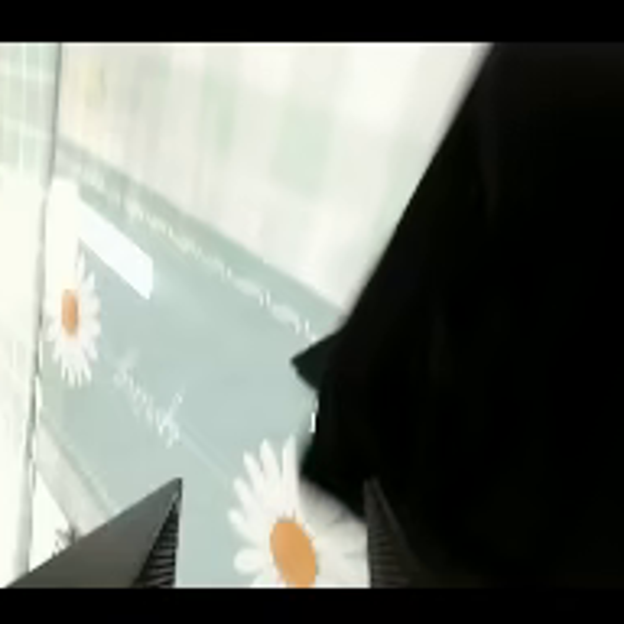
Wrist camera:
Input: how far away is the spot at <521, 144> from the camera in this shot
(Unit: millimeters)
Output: 251 millimeters
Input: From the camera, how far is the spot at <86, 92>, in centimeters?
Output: 57.0 centimeters
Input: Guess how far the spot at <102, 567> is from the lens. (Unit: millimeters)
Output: 133 millimeters
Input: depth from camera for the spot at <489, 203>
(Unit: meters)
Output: 0.261 meters
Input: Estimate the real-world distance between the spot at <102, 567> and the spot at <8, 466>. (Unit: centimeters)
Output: 79.6 centimeters
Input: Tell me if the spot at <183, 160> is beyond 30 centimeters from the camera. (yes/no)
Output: yes
